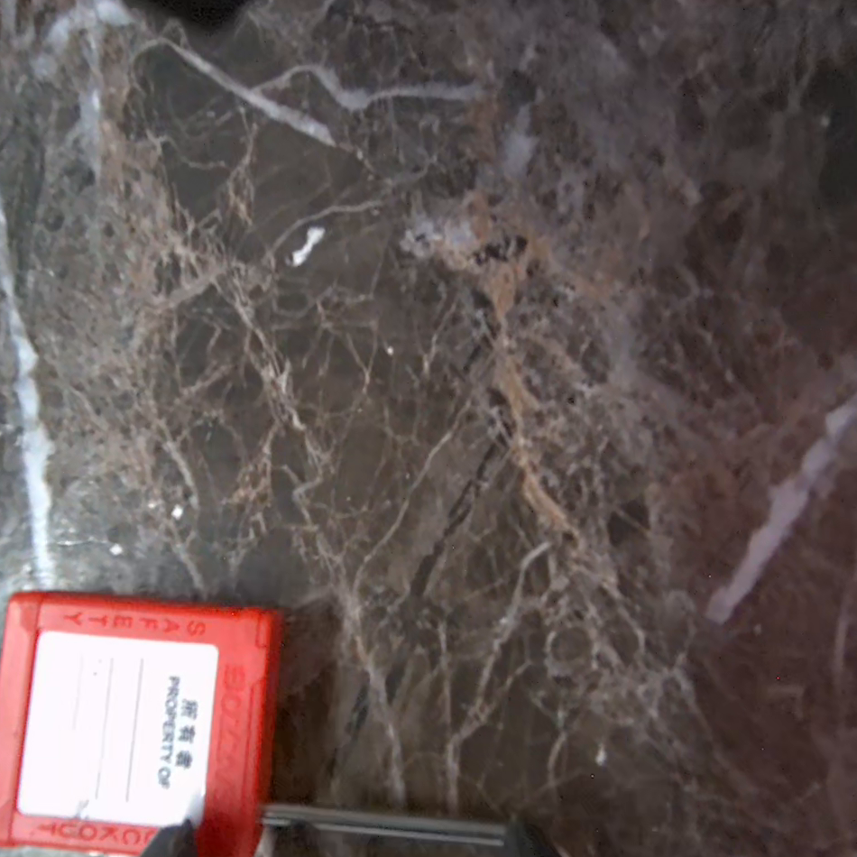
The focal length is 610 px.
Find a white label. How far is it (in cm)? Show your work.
Position in the image: (124, 696)
Opposite edges: (26, 721), (209, 737)
Apparent size = √((209 - 26)² + (737 - 721)²) = 184 px
Real size ≈ 3.1 cm
Depth = focal length × real size / apparent size = 610 × 3.1 / 184 = 10.3 cm
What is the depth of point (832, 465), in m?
0.121
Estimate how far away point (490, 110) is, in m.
0.134
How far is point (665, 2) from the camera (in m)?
0.135
